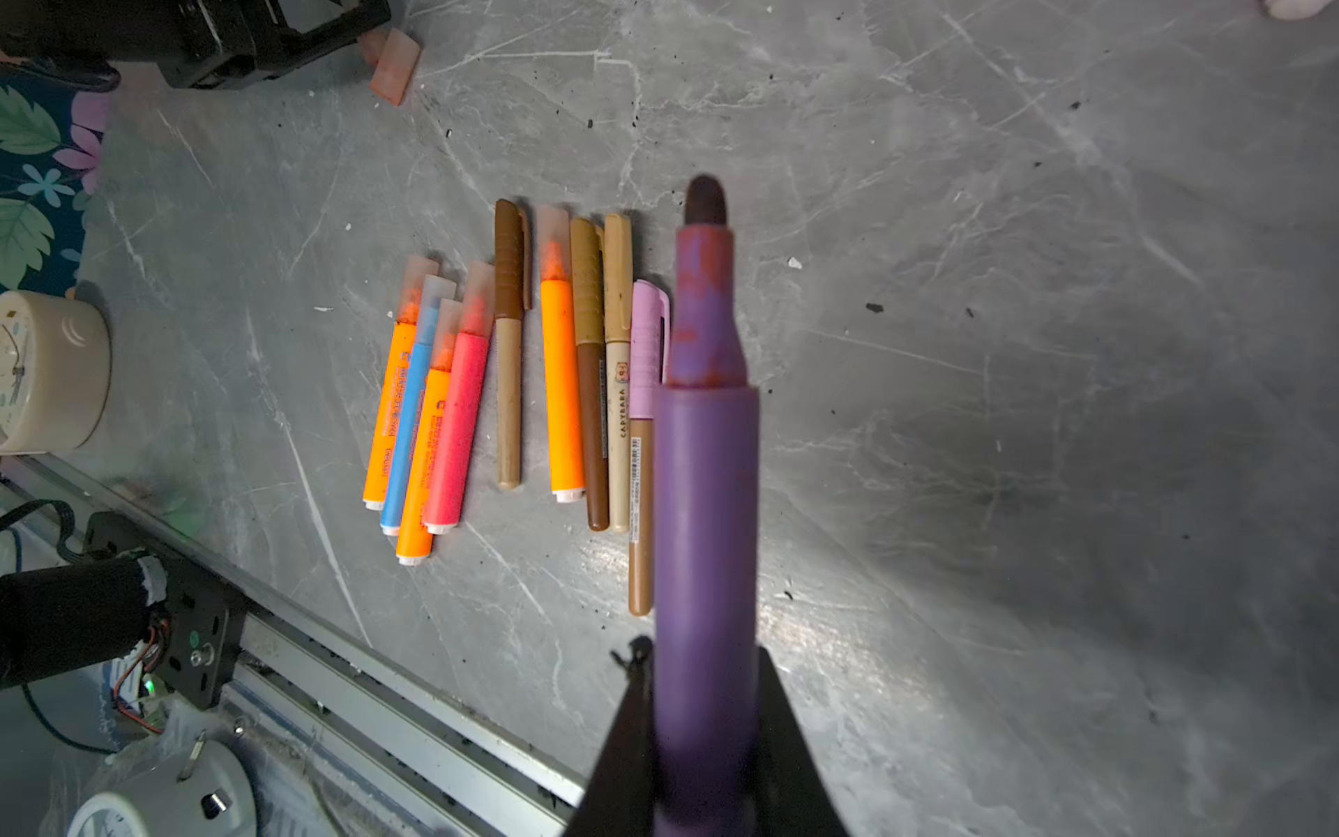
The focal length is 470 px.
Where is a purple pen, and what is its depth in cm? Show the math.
Pixel: (704, 658)
Opposite edges: (655, 505), (758, 506)
Size in the image = sqrt((758 - 655)**2 + (506 - 505)**2) = 103 px
Real size ~ 1.4 cm
Depth = focal length * real size / size in the image = 470 * 1.4 / 103 = 6.4 cm
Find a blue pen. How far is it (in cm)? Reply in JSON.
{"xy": [439, 289], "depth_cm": 25.5}
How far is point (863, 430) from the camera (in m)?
0.183
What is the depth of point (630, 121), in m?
0.227
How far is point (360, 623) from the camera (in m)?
0.272
